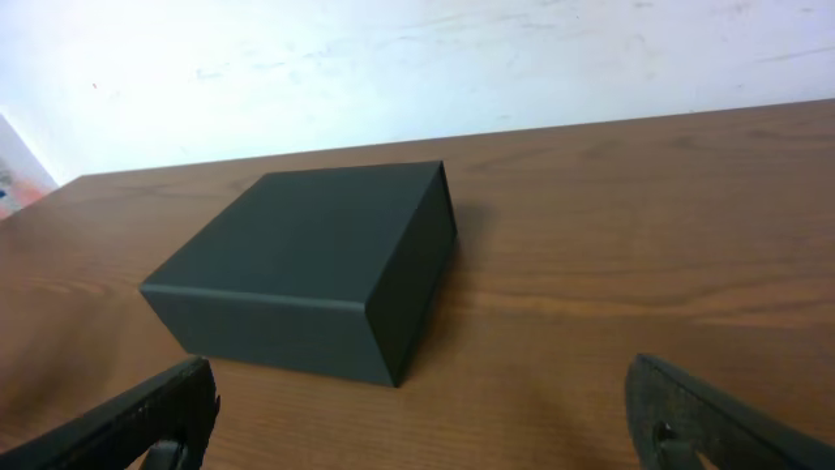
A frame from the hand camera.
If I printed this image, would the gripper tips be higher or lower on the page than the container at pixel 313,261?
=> Lower.
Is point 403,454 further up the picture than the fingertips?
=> No.
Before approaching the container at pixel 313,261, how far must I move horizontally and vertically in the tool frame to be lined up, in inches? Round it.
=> 3 inches to the left, 3 inches down.
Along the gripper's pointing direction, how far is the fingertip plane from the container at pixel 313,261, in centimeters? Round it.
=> 19 centimeters.
